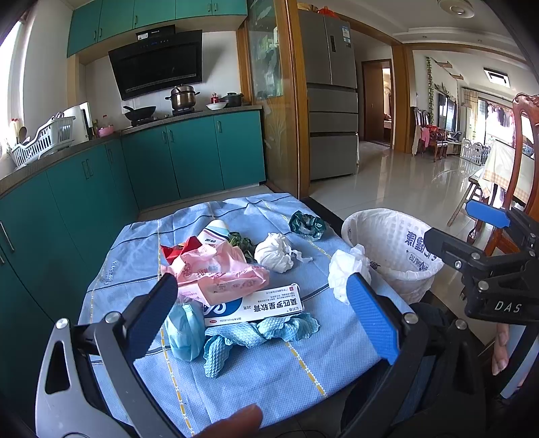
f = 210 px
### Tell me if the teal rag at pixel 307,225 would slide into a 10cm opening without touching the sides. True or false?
True

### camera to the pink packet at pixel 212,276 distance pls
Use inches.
Approximately 10.1in

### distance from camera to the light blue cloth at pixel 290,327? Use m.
Approximately 0.227m

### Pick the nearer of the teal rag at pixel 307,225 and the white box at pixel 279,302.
The white box

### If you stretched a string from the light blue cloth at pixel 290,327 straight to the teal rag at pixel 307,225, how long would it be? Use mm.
Approximately 232mm

